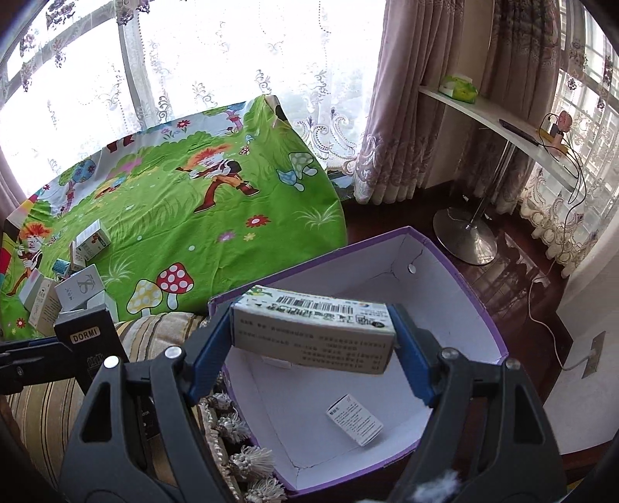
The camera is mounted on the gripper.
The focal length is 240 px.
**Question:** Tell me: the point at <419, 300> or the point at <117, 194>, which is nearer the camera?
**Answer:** The point at <419, 300>.

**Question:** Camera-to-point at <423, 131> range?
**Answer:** 91.4 centimeters.

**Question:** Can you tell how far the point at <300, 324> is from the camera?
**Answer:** 9.4 centimeters.

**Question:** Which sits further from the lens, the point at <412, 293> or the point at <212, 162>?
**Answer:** The point at <212, 162>.

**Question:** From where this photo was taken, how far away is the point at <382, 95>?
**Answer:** 75.9 centimeters.

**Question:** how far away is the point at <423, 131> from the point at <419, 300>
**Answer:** 87.3 centimeters.

